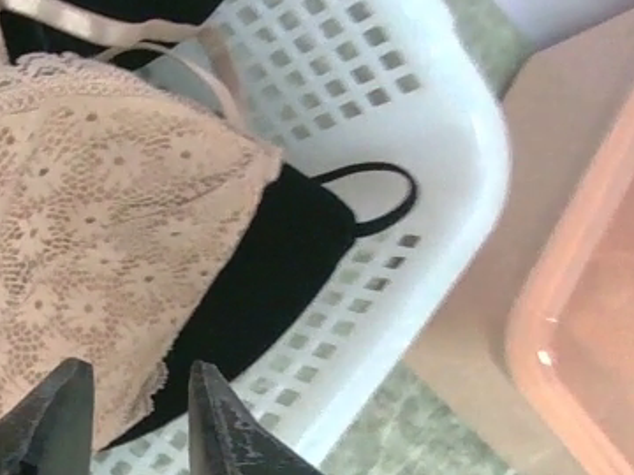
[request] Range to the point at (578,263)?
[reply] 0.291 m
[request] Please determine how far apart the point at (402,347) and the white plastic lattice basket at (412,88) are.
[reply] 0.093 m
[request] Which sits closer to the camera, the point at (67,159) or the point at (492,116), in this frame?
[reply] the point at (67,159)
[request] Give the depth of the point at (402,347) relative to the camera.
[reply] 0.260 m
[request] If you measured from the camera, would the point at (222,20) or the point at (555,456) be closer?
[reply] the point at (222,20)
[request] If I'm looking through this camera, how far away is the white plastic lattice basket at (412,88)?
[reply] 0.286 m
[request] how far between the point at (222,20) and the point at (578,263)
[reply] 0.159 m
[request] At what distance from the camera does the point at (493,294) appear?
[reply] 0.305 m
